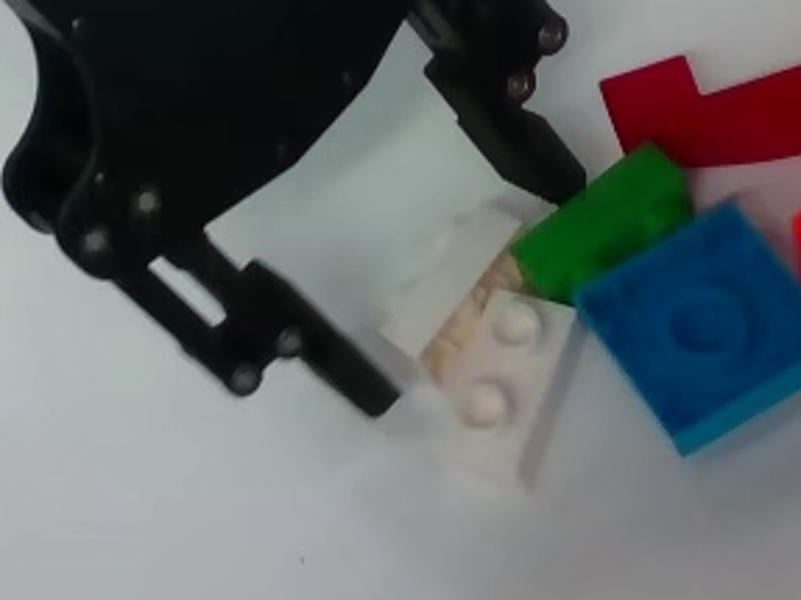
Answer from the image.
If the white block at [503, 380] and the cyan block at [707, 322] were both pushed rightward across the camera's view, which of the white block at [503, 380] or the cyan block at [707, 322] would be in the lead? the cyan block
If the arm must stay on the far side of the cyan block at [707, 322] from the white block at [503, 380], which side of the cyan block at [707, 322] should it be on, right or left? right
